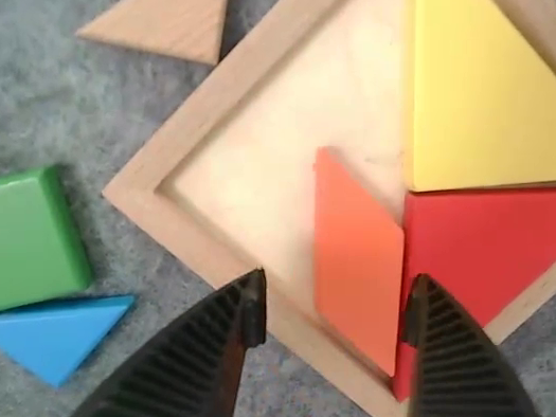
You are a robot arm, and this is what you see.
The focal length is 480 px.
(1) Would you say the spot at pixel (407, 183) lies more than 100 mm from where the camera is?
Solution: Yep.
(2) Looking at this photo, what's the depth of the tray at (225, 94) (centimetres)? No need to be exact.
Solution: 13 cm.
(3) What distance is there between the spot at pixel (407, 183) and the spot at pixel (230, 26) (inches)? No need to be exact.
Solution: 3 in.
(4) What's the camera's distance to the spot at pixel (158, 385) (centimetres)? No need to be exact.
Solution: 9 cm.
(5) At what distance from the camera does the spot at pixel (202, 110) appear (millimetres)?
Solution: 135 mm.
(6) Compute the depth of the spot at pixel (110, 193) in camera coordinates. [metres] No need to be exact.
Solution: 0.14 m.
